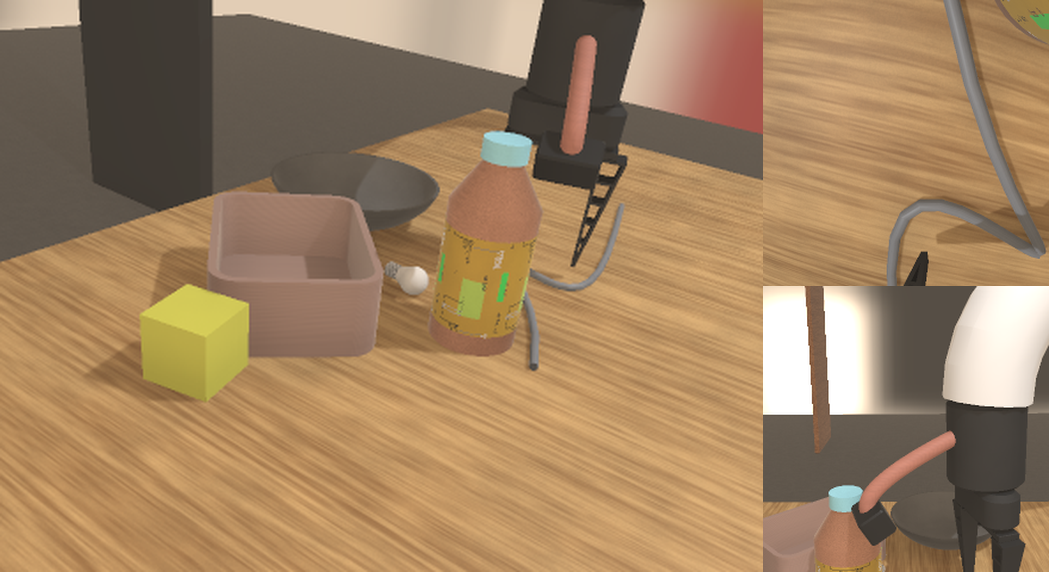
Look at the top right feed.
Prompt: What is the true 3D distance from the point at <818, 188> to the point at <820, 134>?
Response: Best guess: 0.031 metres.

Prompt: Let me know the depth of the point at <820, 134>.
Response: It's 0.136 metres away.

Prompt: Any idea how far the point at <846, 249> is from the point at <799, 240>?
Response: Somewhere around 0.031 metres.

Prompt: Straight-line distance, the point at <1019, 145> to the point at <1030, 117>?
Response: It comes to 0.014 metres.

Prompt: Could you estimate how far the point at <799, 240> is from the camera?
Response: I'd estimate 0.167 metres.

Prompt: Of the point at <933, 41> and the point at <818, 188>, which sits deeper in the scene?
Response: The farther one is the point at <818, 188>.

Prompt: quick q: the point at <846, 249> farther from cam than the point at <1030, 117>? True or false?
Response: True

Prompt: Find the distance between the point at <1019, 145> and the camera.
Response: I'd estimate 0.121 metres.

